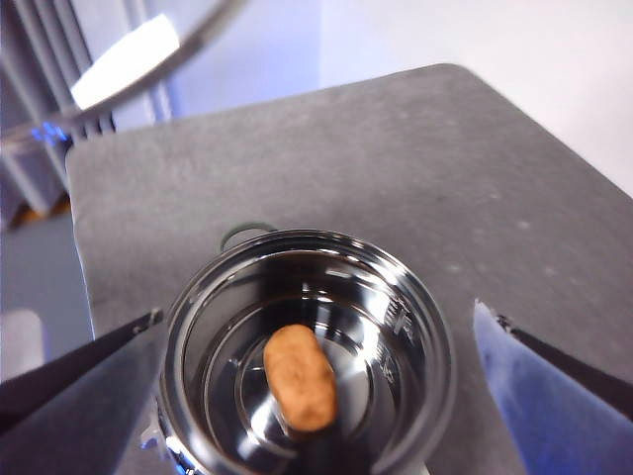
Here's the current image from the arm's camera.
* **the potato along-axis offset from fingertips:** 20 centimeters.
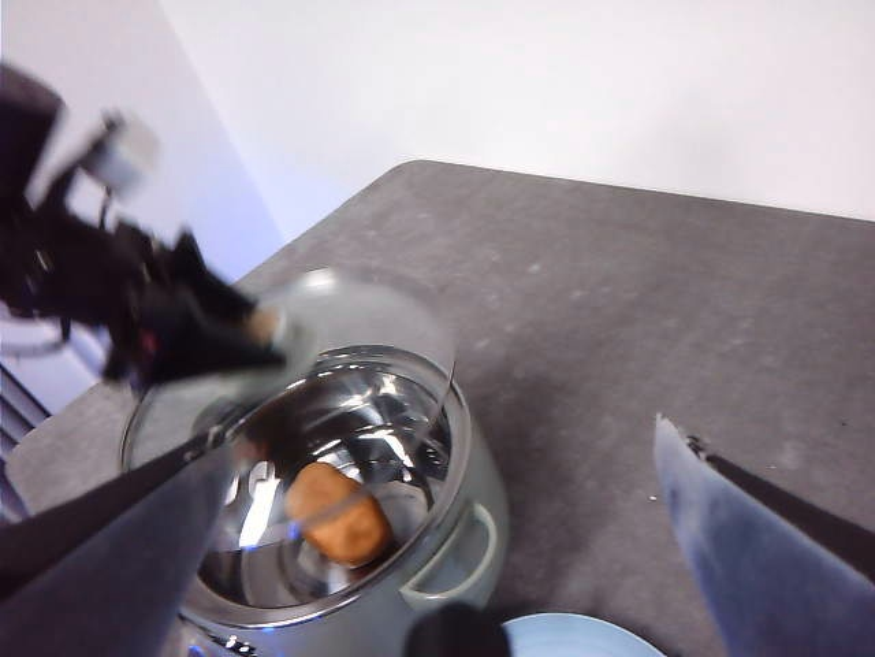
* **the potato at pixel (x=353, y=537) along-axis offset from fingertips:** 24 centimeters.
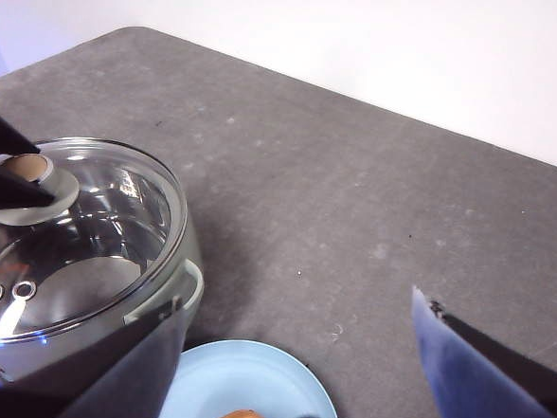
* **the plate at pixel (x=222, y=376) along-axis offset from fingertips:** 23 centimeters.
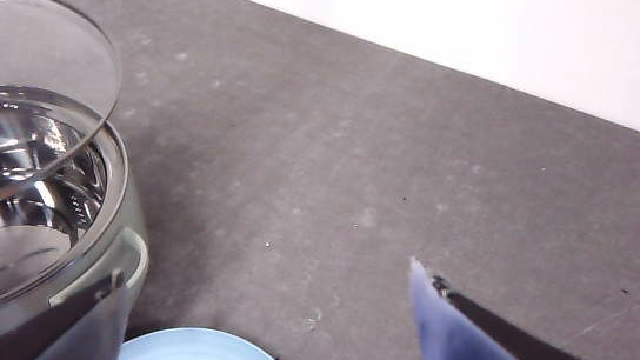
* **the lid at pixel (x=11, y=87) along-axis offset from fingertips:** 32 centimeters.
